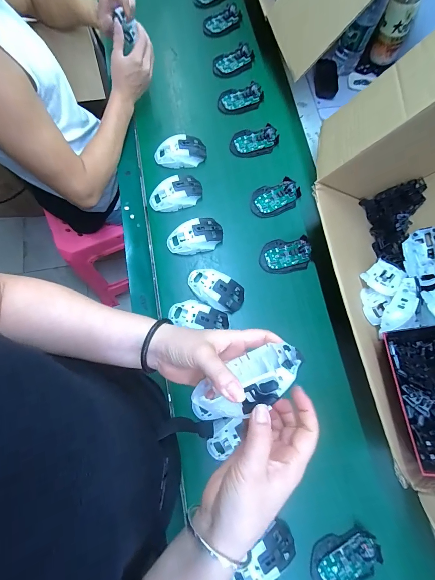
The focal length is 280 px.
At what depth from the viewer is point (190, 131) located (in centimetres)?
69.2

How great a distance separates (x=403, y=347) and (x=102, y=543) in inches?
17.68

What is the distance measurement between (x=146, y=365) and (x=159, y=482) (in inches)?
5.42

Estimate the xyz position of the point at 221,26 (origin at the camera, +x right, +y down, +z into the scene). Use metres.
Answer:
(0.012, -0.729, 0.784)

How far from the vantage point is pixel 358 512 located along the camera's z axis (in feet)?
1.576

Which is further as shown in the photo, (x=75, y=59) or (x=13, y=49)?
(x=75, y=59)

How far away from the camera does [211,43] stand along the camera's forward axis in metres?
0.770

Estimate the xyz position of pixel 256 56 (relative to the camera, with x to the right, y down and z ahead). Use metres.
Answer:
(0.103, -0.611, 0.742)

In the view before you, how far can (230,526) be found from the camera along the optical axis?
0.223 m

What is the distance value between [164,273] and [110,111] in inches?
14.50

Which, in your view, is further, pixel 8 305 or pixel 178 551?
pixel 8 305

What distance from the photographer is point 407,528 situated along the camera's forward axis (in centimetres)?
47.2

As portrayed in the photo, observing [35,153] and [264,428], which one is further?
[35,153]

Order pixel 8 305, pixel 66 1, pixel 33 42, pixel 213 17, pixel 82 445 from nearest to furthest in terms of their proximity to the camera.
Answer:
pixel 82 445
pixel 8 305
pixel 33 42
pixel 66 1
pixel 213 17

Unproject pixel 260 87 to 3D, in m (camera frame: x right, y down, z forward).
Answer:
(0.107, -0.507, 0.709)

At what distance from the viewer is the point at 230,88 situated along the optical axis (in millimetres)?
718

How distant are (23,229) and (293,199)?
4.799ft

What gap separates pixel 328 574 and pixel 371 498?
134 mm

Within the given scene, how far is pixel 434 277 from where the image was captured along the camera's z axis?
1.665ft

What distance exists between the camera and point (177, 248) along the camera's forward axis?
58.7 centimetres

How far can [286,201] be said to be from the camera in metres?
0.635

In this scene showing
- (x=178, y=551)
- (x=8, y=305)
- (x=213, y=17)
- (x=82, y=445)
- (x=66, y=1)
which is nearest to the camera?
(x=82, y=445)

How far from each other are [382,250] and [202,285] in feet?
1.226
